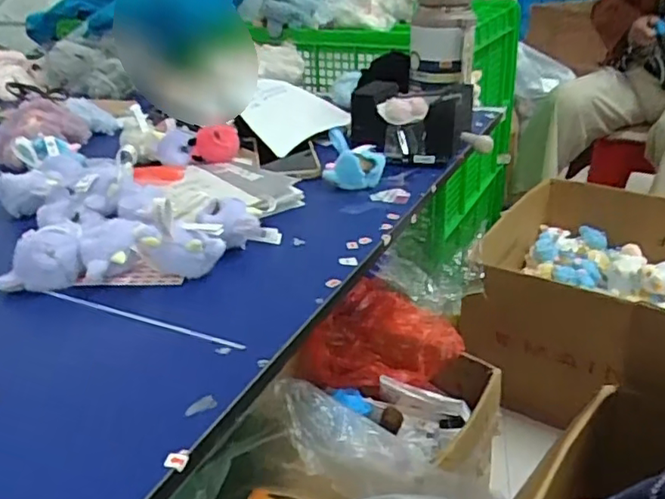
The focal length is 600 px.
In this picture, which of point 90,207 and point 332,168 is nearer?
point 90,207

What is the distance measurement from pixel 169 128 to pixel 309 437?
0.413 m

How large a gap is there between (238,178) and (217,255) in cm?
19.6

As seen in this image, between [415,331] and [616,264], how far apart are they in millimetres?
591

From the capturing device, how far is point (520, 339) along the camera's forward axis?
40.56 inches

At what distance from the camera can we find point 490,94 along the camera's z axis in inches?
57.77

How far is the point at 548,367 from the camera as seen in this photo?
41.42 inches

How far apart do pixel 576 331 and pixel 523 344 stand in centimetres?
9.1

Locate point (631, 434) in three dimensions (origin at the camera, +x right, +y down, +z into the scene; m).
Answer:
(0.351, 0.217, 0.698)

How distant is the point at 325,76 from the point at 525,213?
53.7 cm

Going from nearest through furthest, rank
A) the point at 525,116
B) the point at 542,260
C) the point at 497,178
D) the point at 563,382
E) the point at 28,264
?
1. the point at 28,264
2. the point at 563,382
3. the point at 542,260
4. the point at 497,178
5. the point at 525,116

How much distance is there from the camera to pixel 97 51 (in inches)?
45.01

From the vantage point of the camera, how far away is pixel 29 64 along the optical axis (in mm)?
1126

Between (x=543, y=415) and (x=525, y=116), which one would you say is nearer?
(x=543, y=415)

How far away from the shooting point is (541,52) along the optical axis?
2241 millimetres

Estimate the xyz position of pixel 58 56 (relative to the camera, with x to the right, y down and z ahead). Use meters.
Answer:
(-0.490, -0.345, 1.090)

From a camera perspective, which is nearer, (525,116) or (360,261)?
(360,261)

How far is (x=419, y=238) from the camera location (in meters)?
1.230

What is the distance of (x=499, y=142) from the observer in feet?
5.684

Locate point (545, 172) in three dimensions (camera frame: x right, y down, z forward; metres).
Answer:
(0.557, -0.202, 1.556)

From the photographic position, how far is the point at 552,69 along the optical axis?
7.458 feet

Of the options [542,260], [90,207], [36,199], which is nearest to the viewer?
[90,207]

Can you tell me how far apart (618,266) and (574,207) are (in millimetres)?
162
